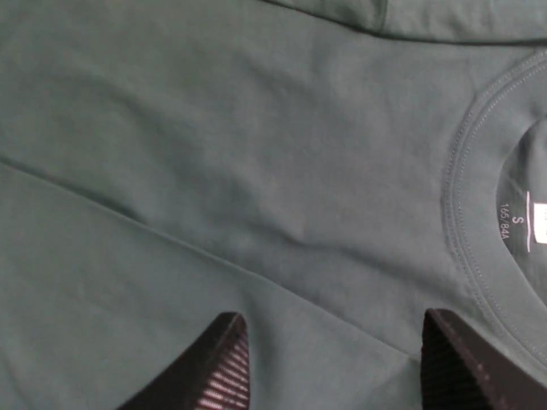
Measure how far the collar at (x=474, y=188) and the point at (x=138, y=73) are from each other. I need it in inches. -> 7.0 in
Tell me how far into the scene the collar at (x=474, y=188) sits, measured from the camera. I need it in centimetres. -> 25.6 cm
